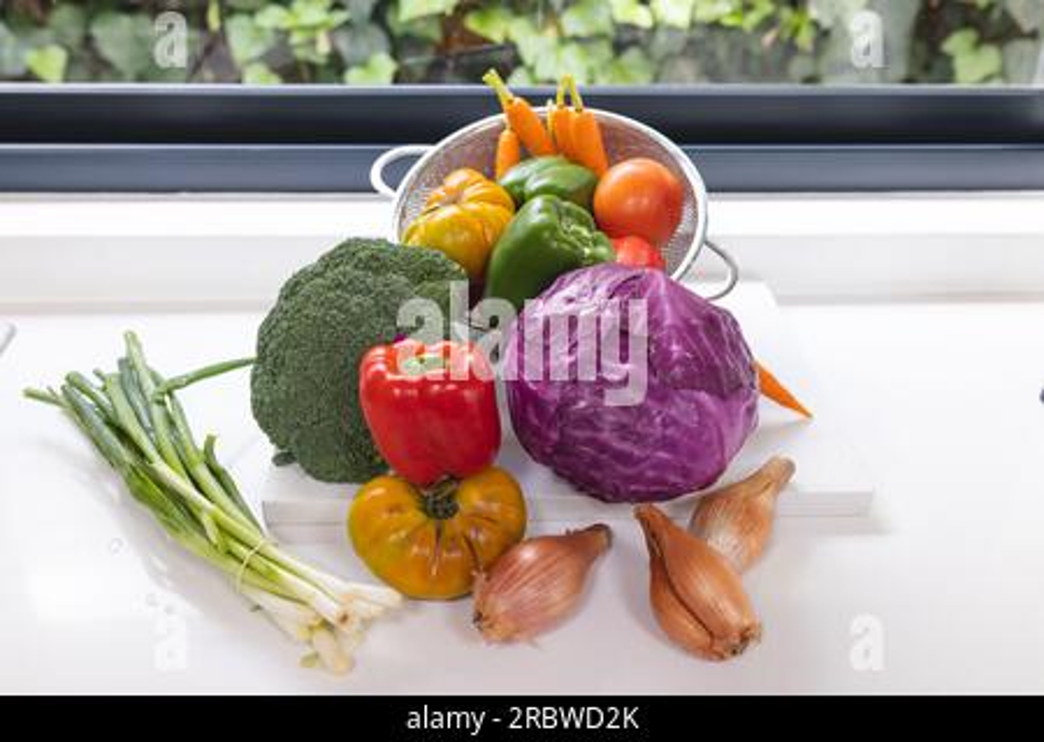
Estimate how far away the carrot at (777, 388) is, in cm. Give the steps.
Edges: (754, 362), (810, 418)
True span ≈ 7.3 cm
Span in pixels = √((810 - 754)² + (418 - 362)²) = 79 px
Focal length ≈ 1100 px
Distance from the camera = focal length × true span / span in pixels = 1100 × 7.3 / 79 = 101.6 cm
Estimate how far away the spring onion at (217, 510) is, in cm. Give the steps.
Edges: (63, 376), (354, 654)
True span ≈ 31.9 cm
Span in pixels = √((354 - 63)² + (654 - 376)²) = 402 px
Distance from the camera = focal length × true span / span in pixels = 1100 × 31.9 / 402 = 87.3 cm
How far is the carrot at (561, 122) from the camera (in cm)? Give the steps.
Edges: (564, 75), (564, 156)
True span ≈ 8.5 cm
Span in pixels = 156 - 75 = 81 px
Distance from the camera = focal length × true span / span in pixels = 1100 × 8.5 / 81 = 115.4 cm
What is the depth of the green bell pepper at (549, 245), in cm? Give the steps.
Edges: (483, 295), (604, 234)
True span ≈ 12.4 cm
Span in pixels = √((604 - 483)² + (295 - 234)²) = 136 px
Distance from the camera = focal length × true span / span in pixels = 1100 × 12.4 / 136 = 100.3 cm
